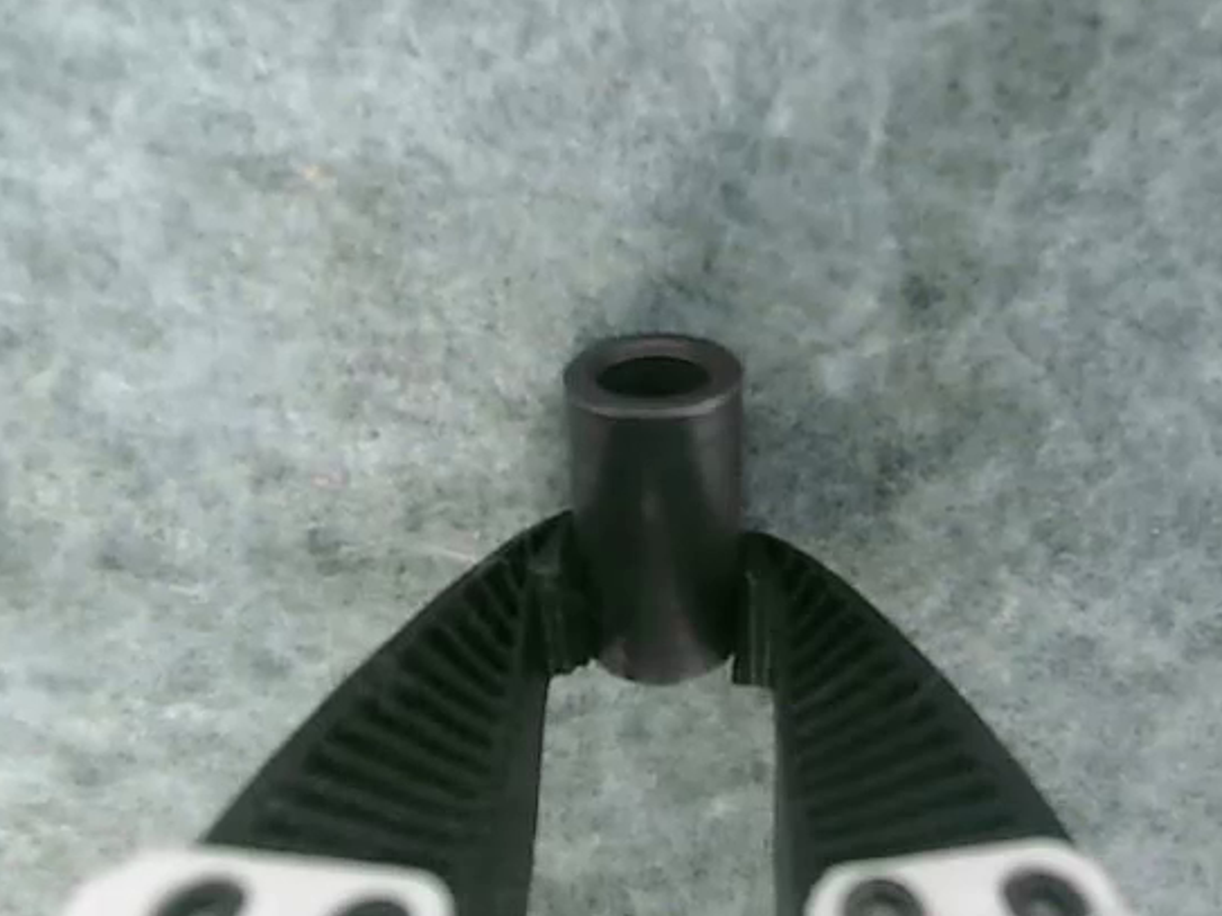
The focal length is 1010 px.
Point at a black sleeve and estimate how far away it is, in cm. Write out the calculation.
Position in the image: (656, 491)
Endpoints: (653, 334), (653, 683)
Apparent size = 683 - 334 = 349 px
Actual size ~ 3.9 cm
Distance from the camera = focal length * actual size / apparent size = 1010 * 3.9 / 349 = 11.3 cm
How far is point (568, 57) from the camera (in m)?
0.110
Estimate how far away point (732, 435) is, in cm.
10.5
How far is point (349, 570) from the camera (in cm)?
12.6
